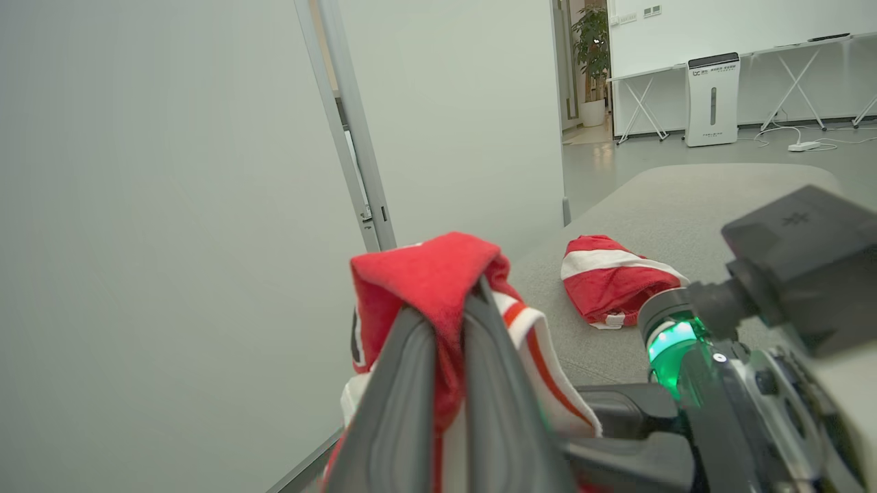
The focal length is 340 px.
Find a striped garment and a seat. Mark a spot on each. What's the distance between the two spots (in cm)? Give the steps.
Striped garment: at (610, 278), depth ≈ 43.2 cm
Seat: at (685, 205), depth ≈ 73.7 cm
Gap across the image ≈ 35.0 cm
Depth gap = 73.7 - 43.2 = 30.5 cm
Total distance = sqrt(gap across the image^2 + depth gap^2) = sqrt(35.0^2 + 30.5^2) = 46.4 cm
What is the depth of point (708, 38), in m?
2.779
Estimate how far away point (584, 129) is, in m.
4.707
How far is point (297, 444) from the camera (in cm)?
65.2
